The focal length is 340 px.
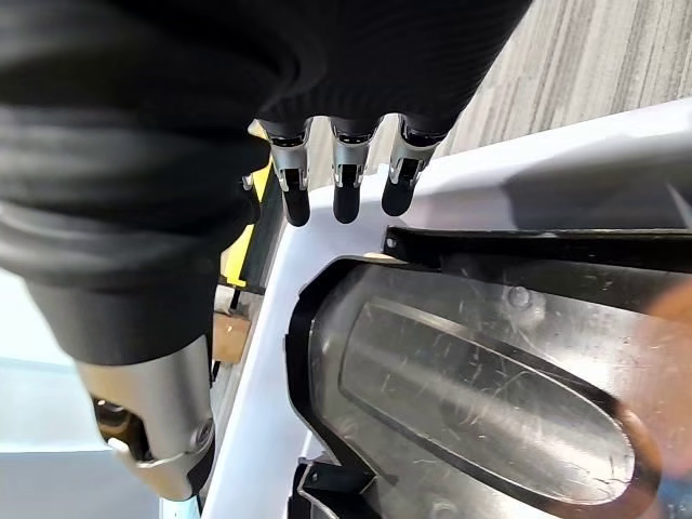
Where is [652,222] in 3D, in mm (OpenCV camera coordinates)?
(166, -28, 175)

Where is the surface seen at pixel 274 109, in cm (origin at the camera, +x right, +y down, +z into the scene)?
(-1.4, -4.1, 8.5)

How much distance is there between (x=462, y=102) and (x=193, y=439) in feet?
0.358

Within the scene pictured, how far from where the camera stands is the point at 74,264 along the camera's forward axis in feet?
0.170

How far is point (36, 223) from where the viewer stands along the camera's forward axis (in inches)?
1.99

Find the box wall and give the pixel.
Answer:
(260, 357)

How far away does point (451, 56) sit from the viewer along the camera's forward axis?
0.069 m

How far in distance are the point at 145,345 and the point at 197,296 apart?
0.013 metres

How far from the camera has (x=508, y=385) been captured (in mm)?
155

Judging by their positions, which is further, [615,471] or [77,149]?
[615,471]

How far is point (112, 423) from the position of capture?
2.91 inches

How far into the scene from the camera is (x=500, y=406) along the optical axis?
0.155 meters

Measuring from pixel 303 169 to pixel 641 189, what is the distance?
163 mm

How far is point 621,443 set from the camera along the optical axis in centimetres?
12.8

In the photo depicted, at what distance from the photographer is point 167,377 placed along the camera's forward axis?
7.1cm

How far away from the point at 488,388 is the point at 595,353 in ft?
0.149

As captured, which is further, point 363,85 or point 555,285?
point 555,285

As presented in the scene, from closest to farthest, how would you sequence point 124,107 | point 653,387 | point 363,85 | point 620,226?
point 124,107 < point 363,85 < point 653,387 < point 620,226
